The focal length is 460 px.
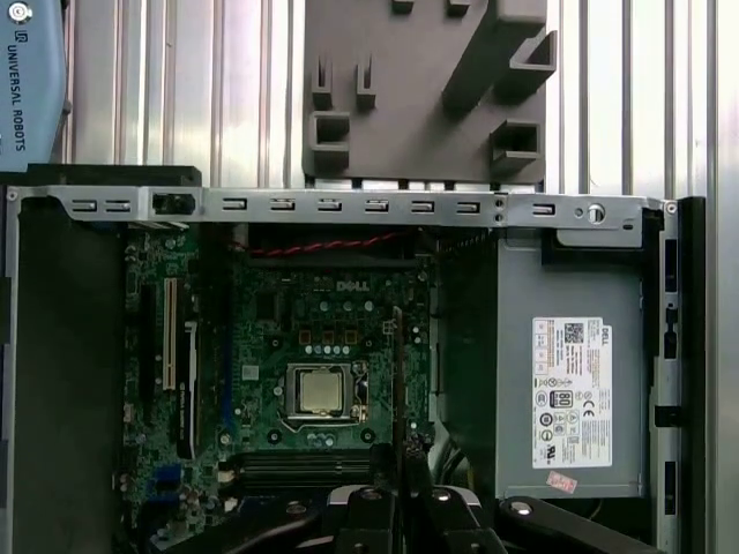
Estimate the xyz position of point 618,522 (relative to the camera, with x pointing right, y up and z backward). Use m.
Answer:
(0.138, -0.134, -0.251)

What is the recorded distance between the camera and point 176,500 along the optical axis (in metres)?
0.356

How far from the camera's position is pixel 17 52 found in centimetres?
33.8

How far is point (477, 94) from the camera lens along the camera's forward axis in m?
0.359

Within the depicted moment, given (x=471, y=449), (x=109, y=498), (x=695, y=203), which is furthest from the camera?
(x=109, y=498)

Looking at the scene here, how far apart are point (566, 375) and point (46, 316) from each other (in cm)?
27.8

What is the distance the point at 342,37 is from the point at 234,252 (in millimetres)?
201

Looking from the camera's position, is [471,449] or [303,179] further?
[303,179]

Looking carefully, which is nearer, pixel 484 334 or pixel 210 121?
pixel 484 334

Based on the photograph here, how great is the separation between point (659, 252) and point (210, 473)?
346mm

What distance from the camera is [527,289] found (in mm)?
234

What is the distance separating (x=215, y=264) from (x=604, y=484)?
0.276m

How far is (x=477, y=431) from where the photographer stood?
268 millimetres

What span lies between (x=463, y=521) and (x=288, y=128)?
0.349 metres

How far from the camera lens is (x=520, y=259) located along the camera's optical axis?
0.234 metres

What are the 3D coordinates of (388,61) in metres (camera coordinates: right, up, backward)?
(0.016, 0.185, -0.382)

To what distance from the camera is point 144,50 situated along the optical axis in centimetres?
37.7

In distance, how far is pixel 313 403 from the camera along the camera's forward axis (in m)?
0.362

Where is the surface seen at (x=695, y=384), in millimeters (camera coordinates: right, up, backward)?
(162, -51, -224)

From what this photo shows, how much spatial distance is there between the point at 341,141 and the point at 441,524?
0.327m

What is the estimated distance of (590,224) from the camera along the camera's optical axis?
0.732 ft

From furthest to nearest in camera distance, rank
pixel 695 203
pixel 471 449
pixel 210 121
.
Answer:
pixel 210 121, pixel 471 449, pixel 695 203

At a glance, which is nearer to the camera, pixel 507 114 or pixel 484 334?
pixel 484 334
